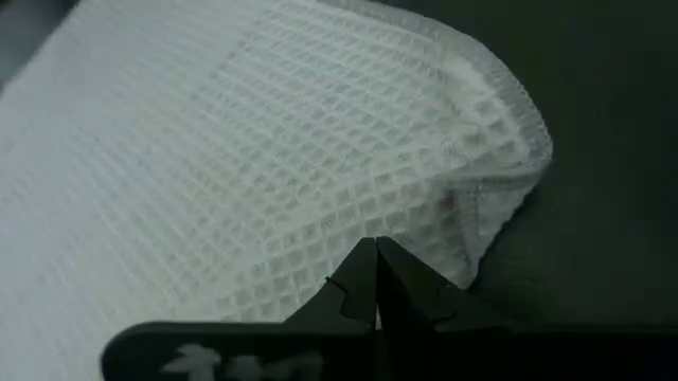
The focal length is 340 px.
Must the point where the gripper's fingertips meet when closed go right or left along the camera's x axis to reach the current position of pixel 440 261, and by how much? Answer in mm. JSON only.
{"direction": "right", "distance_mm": 23}

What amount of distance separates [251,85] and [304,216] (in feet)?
0.278

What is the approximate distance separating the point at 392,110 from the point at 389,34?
0.040 metres

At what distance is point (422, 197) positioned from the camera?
0.386 feet

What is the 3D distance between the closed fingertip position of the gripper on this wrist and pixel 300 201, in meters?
0.047

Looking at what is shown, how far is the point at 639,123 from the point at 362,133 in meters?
0.093

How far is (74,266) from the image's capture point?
186 millimetres

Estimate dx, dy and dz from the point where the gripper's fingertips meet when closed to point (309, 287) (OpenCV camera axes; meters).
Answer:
(-0.022, 0.017, 0.019)

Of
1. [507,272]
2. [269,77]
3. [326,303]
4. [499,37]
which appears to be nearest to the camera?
[326,303]

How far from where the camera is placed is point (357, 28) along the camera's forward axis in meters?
0.165

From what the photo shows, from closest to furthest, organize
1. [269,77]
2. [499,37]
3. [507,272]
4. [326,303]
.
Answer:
[326,303] < [507,272] < [499,37] < [269,77]

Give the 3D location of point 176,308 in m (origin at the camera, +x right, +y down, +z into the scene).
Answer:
(-0.072, 0.051, 0.150)

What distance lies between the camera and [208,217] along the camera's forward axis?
0.161m

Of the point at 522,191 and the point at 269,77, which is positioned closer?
the point at 522,191

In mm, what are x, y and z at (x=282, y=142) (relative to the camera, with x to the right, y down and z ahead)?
(-27, -23, 159)

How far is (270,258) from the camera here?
136mm

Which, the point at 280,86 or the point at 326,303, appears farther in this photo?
the point at 280,86

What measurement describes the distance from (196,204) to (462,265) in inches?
4.86

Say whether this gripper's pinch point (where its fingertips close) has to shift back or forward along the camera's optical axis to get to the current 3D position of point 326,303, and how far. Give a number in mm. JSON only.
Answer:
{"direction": "back", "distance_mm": 45}

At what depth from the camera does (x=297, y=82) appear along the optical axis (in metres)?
0.168

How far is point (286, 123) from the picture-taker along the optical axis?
161 millimetres

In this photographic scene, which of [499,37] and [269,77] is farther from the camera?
[269,77]

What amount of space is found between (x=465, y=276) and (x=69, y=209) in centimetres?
22.6

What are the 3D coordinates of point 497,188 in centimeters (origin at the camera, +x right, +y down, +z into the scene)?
(5.2, -0.1, 11.4)

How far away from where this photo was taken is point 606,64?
119 mm

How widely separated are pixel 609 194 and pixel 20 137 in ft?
1.192

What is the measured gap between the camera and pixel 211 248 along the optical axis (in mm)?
154
